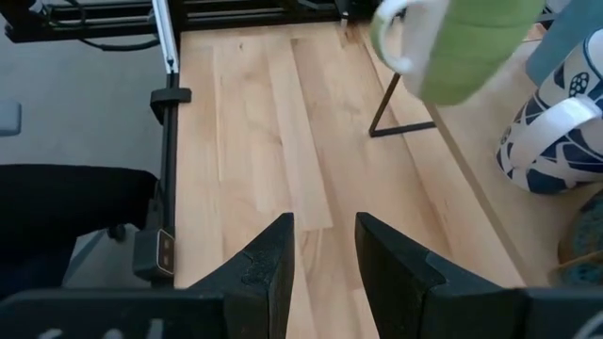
Q1. gripper needs to line up with the green mug — move left or right?
A1. right

Q2. Compared to the green mug, is the handle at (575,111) more to the left or to the right in this photo?
A2. right

Q3. To reach the handle in this image, which way should the green mug go vertically?
A3. down

